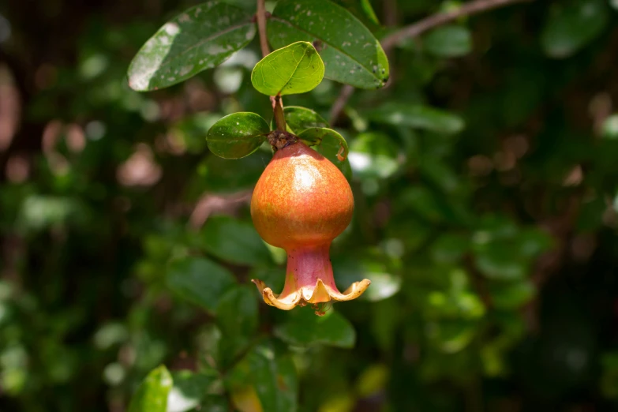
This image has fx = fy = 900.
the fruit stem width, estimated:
0.003 m
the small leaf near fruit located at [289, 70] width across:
0.014 m
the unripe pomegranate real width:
0.028 m
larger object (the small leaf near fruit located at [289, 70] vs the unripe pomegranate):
the unripe pomegranate
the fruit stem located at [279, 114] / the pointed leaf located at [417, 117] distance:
0.119 m
